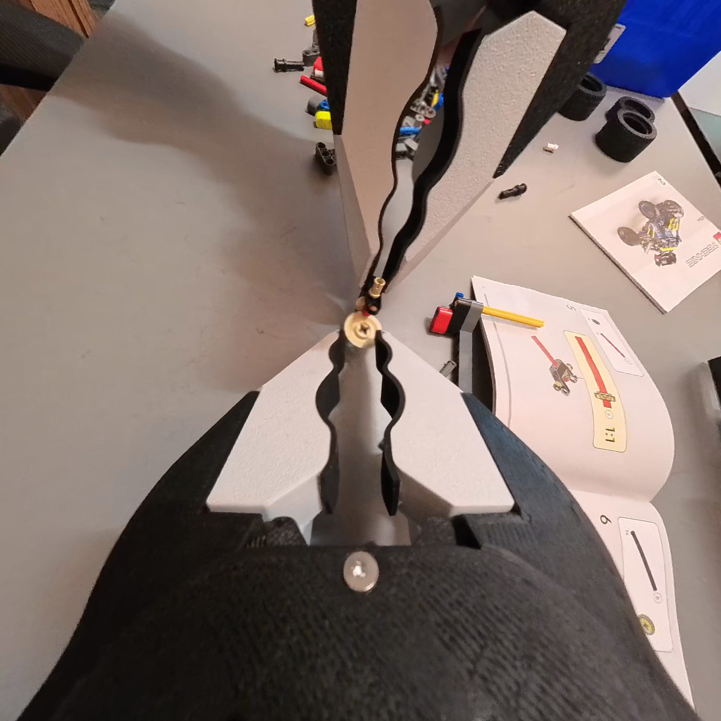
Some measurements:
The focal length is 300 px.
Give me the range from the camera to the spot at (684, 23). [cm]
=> 29.6
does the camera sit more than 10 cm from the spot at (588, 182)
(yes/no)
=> Yes.
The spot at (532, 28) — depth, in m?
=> 0.090
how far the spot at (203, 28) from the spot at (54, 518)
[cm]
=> 36.0
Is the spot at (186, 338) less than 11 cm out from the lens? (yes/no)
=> No.
